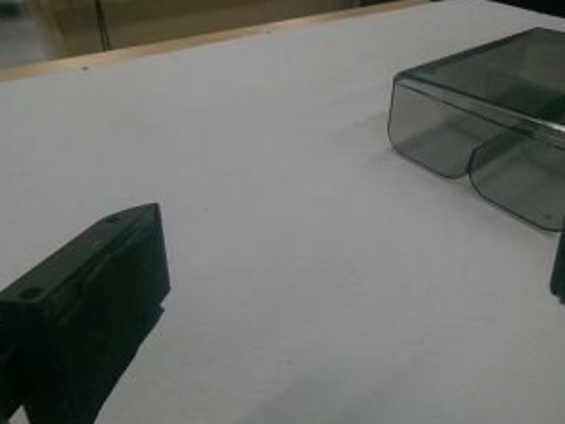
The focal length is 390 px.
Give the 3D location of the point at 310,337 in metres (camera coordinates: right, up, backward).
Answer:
(0.011, -0.048, -0.151)

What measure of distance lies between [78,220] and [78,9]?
1.44 metres

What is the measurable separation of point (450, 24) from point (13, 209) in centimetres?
52.3

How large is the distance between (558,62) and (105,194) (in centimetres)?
34.8

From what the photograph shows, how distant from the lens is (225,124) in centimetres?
29.1

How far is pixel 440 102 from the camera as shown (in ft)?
0.69

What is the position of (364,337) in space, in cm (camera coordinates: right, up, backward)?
(3.2, -4.9, -15.0)

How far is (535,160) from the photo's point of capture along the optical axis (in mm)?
178

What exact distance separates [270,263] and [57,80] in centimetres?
29.2

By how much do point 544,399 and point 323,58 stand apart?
356 millimetres

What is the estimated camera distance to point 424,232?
0.19m

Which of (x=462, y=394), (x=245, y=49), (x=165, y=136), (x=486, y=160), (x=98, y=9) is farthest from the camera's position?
(x=98, y=9)

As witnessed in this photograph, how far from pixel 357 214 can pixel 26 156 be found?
0.21 meters

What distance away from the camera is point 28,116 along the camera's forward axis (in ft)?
1.00

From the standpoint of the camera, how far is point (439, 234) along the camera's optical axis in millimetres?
193

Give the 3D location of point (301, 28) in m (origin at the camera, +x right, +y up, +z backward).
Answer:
(0.024, 0.228, -0.484)

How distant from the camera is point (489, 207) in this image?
208 millimetres

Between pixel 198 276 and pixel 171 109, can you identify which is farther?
pixel 171 109

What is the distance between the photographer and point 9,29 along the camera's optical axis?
2407 mm

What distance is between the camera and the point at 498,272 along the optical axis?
0.564 ft

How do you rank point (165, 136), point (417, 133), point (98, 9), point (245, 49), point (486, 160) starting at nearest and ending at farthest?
point (486, 160) < point (417, 133) < point (165, 136) < point (245, 49) < point (98, 9)

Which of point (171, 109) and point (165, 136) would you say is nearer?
point (165, 136)

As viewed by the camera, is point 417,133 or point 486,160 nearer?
point 486,160
